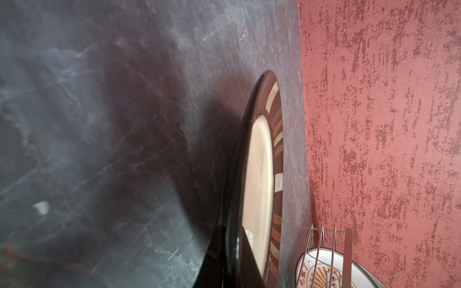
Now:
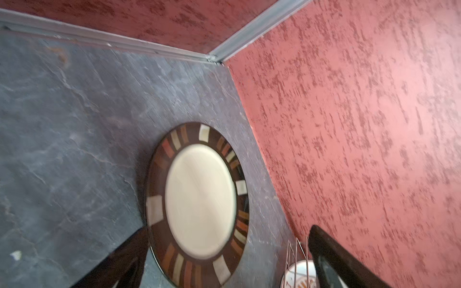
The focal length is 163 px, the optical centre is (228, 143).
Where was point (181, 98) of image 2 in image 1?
[249, 30]
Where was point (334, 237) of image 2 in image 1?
[356, 232]
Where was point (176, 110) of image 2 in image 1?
[242, 45]
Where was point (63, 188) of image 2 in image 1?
[105, 120]
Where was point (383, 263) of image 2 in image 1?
[403, 271]
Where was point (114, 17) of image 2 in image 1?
out of view
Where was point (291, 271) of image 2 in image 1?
[310, 255]
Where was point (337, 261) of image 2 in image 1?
on the gripper
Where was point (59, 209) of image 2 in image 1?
[99, 150]
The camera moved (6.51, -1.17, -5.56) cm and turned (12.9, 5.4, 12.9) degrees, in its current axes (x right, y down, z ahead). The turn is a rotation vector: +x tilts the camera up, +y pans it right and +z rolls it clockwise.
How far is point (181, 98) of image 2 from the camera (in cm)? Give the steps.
Match in image 1: (249, 30)
Lens distortion: small, but non-square pixels can throw off triangulation
Estimated depth ≈ 29.1 cm
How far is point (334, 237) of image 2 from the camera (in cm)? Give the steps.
Match in image 1: (356, 232)
Lens distortion: small, but non-square pixels can throw off triangulation
Estimated depth ≈ 54.8 cm
